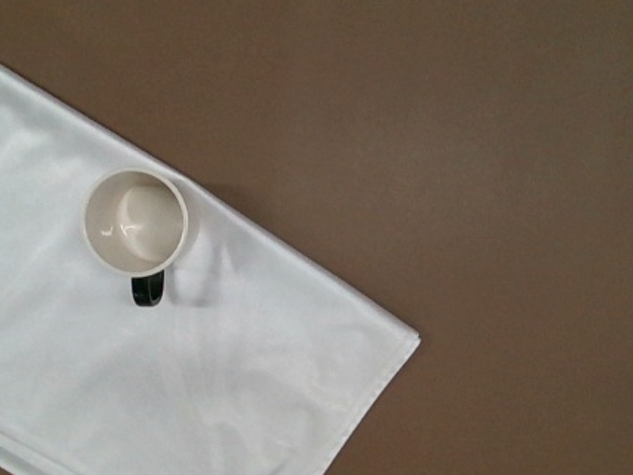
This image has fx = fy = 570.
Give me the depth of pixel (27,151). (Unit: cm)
56.6

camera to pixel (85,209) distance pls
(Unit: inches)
19.6

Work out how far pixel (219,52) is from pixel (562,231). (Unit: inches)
15.2

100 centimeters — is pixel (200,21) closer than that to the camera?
Yes

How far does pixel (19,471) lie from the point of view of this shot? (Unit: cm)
56.9

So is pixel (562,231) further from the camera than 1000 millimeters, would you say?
No

